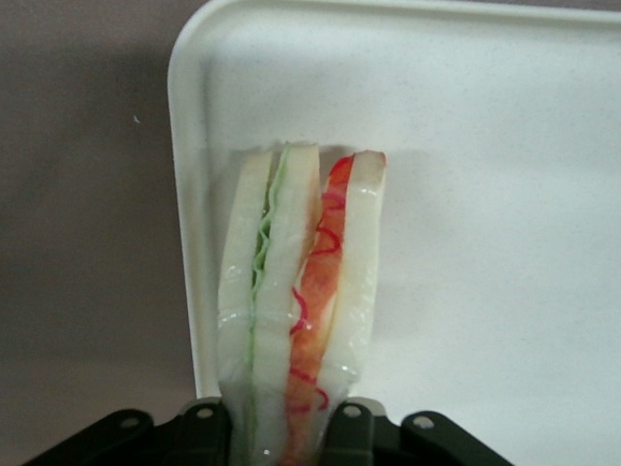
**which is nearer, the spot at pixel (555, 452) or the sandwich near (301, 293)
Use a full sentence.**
Depth-wise, of the spot at pixel (555, 452) and the sandwich near (301, 293), the nearer is the sandwich near (301, 293).

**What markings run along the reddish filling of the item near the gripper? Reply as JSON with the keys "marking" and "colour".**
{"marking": "thin curved squiggles", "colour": "pinkish red"}

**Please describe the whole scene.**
A wrapped item that looks like a sandwich, with pale layers and green and red fillings, sits between two black gripper fingers at the bottom of the view. Behind it is a whitish tray with rounded corners. The tray rests on a plain brownish-grey surface.

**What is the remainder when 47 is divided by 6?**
The remainder is 5.

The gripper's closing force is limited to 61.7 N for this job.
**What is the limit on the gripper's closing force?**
The closing force is limited to 61.7 N.

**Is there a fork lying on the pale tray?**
No, there's no fork.

